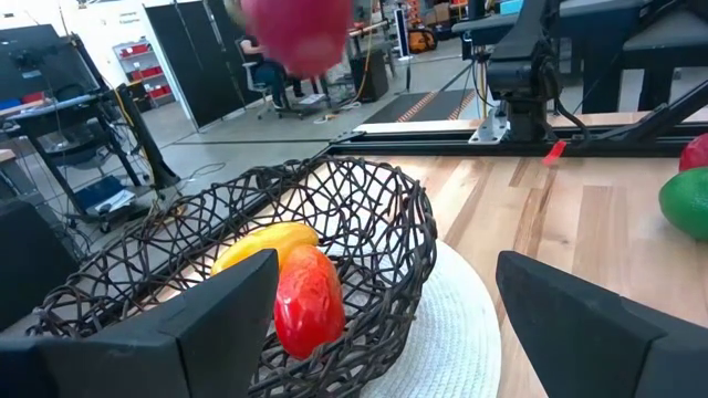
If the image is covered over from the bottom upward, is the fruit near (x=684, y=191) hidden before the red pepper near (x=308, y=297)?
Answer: No.
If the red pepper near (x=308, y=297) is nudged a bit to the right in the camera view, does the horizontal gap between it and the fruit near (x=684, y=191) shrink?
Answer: Yes.
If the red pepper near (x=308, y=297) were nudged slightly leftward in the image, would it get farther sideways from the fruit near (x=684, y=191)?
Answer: Yes.
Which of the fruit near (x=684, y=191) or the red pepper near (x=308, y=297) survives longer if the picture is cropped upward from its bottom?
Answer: The fruit.
